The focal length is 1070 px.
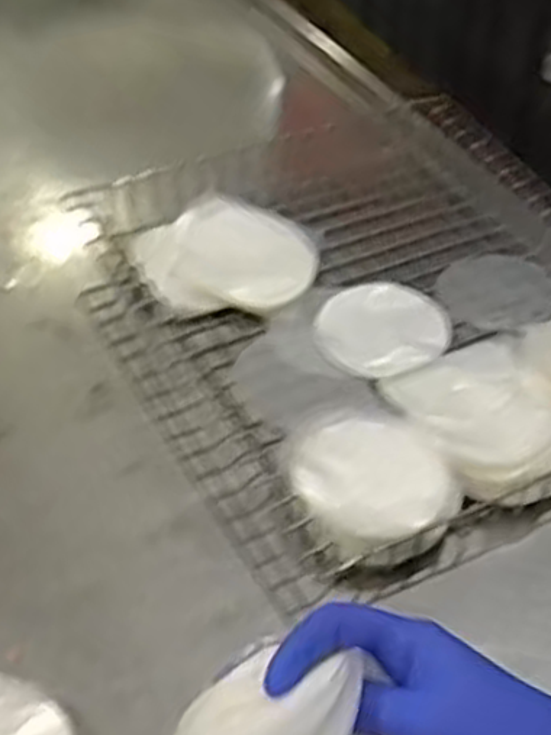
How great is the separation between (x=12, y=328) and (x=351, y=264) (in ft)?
1.100

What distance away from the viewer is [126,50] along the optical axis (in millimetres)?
1447

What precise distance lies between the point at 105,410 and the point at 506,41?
595mm

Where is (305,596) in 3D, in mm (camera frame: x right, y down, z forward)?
(23, 175, 804)

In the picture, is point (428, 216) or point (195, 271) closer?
point (195, 271)

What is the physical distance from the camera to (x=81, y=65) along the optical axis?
4.732ft

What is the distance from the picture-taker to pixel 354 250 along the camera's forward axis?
1.120 metres

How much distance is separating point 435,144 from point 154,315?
42.2 centimetres

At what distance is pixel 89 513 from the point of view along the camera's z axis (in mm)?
883

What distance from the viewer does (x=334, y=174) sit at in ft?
3.887

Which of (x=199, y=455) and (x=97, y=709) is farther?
(x=199, y=455)

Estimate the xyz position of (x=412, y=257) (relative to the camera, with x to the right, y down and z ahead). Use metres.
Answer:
(0.142, -0.111, 1.108)

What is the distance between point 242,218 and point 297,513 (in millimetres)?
385

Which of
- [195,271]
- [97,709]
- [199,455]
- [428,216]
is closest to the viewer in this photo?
[97,709]

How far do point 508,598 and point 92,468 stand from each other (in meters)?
0.363

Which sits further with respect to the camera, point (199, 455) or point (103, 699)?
point (199, 455)

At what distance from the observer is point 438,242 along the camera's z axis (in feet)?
3.664

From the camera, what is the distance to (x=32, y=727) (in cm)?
70.3

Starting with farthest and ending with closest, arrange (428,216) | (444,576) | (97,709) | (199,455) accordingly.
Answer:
(428,216) → (199,455) → (444,576) → (97,709)

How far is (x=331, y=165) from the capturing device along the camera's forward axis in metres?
1.188

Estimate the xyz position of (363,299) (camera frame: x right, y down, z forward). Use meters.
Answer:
(0.086, -0.064, 1.041)

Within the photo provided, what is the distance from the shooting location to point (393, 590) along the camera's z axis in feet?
2.691

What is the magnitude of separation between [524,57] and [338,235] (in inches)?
11.60
